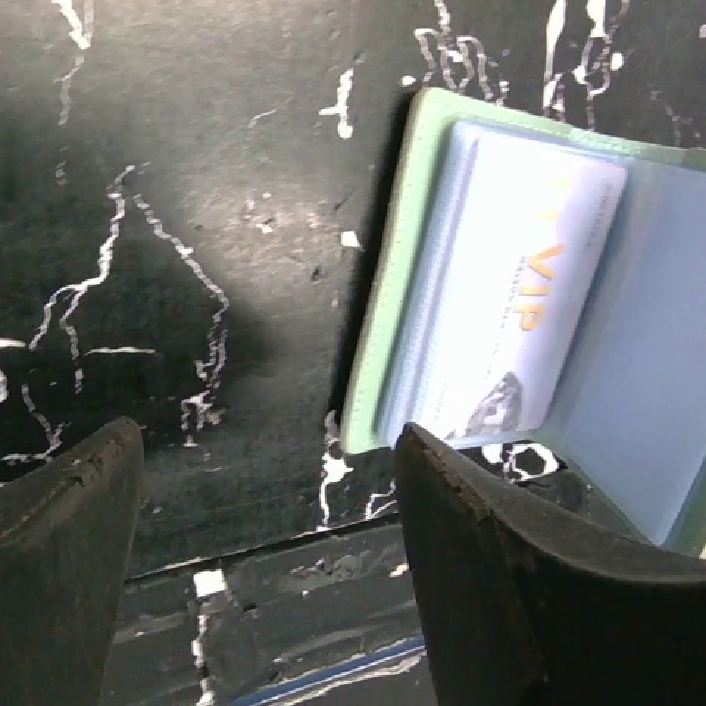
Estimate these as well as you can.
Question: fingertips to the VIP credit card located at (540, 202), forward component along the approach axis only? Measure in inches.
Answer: 2.8 inches

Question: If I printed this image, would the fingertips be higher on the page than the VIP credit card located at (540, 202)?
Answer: No

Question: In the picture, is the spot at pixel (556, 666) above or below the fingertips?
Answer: Below

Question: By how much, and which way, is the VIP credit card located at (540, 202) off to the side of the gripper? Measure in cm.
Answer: Right by 7.9 centimeters

